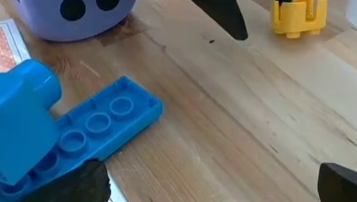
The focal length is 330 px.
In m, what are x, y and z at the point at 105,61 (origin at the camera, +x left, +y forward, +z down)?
(0.049, 0.224, -0.026)

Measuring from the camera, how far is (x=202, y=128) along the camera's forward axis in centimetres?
18.5

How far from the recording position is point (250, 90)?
0.676 feet

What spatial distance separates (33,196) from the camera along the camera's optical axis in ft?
0.25

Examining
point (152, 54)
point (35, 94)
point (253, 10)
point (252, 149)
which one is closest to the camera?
point (35, 94)

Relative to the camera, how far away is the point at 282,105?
0.20 m

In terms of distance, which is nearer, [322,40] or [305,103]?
[305,103]

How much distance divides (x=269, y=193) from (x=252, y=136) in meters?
0.04

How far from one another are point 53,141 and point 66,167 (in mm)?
14

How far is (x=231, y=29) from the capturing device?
0.21m

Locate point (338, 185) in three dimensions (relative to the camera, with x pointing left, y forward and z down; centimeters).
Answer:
(-4.7, 9.3, 2.5)

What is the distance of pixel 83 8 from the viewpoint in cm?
21.9

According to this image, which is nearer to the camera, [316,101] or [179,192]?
[179,192]

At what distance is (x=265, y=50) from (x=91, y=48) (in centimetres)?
12.3

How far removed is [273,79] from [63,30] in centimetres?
14.3

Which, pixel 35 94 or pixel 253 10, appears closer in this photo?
pixel 35 94

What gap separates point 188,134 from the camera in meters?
0.18

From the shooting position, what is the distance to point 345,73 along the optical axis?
218 millimetres

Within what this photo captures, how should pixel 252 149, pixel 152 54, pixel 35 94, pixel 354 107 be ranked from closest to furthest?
pixel 35 94, pixel 252 149, pixel 354 107, pixel 152 54

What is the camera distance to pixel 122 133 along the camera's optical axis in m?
0.17

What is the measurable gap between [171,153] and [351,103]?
0.383 ft

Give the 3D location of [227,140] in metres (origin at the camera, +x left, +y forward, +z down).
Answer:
(-0.027, 0.180, 0.022)

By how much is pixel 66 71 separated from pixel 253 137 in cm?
12.8
